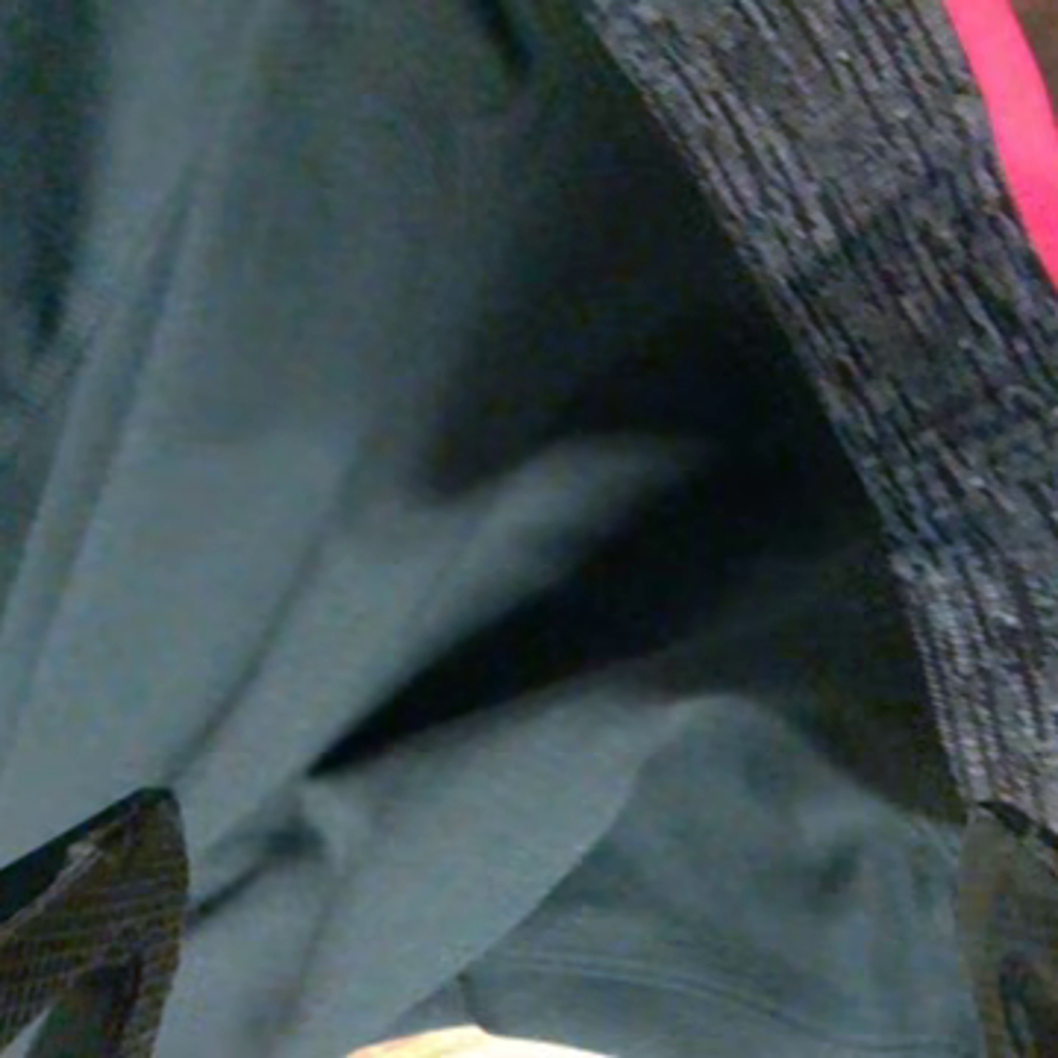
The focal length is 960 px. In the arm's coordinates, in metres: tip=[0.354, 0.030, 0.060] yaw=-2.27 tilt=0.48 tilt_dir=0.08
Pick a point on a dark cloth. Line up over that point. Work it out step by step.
Dark cloth: at (218, 371)
Spot straight below the gripper: (708, 706)
Error right in the picture ≈ -0.101 m
Error up in the picture ≈ 0.056 m
Picture right, in the arm's axes = (cos(yaw), sin(yaw)) = (cos(-2.27), sin(-2.27)) = (-0.644, -0.765)
Picture up, in the arm's axes = (-sin(yaw), cos(yaw)) = (0.765, -0.644)
Move = error right × picture right + error up × picture up = -0.101 × (-0.644, -0.765) + 0.056 × (0.765, -0.644) = (0.108, 0.041) m
New position = tip + move = (0.354, 0.030) + (0.108, 0.041) = (0.462, 0.071) m
Length of the move = √(0.108² + 0.041²) = 0.116 m
Lined up to begin with (within 0.02 m)? 0.116 ≥ 0.02, so no
